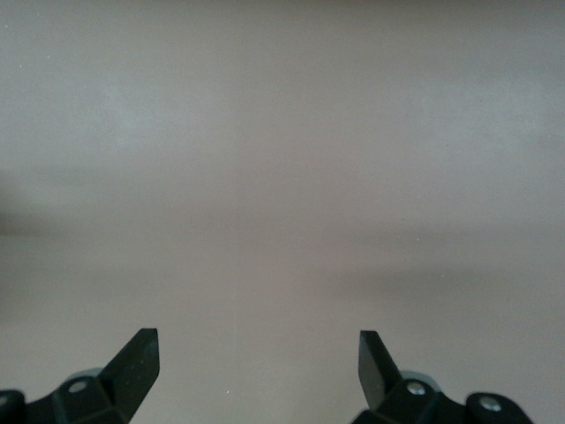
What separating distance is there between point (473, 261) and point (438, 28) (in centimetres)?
37.6

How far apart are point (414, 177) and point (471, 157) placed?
0.320 feet

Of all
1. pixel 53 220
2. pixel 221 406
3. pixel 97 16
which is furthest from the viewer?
pixel 221 406

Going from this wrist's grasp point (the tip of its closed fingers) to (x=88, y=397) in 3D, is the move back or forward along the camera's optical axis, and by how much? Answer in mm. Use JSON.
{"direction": "back", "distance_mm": 62}

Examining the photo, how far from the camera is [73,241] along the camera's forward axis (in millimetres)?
560

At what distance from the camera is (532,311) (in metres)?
0.590

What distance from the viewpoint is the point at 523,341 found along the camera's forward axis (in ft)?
1.962

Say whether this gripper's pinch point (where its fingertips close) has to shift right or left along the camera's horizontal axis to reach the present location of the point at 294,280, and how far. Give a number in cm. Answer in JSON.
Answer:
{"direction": "right", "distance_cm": 2.7}

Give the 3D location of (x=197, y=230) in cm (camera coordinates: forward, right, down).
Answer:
(56.0, -14.3, 2.9)

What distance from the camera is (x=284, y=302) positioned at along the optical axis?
581 mm

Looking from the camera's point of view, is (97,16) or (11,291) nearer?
(97,16)

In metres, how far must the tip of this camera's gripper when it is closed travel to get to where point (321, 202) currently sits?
0.405

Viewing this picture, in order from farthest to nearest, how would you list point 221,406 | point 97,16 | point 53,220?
1. point 221,406
2. point 53,220
3. point 97,16

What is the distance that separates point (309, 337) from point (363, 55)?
47.0 cm

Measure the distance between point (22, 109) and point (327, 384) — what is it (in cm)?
67.8

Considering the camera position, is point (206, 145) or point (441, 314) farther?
point (441, 314)

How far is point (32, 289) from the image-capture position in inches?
22.51

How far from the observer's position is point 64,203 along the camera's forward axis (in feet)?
1.803

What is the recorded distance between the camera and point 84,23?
1.665 ft

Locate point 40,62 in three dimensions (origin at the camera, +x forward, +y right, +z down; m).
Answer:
(0.516, -0.373, -0.230)

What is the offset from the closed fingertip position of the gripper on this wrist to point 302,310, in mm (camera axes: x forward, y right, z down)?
(420, 41, 106)

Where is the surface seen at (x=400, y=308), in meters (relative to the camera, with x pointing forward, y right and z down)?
(0.586, 0.199, 0.164)

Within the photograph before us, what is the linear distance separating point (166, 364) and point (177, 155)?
1.196 feet

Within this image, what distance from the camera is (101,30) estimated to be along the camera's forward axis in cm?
50.9

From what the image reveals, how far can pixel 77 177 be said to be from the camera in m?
0.544

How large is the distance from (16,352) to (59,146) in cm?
36.8
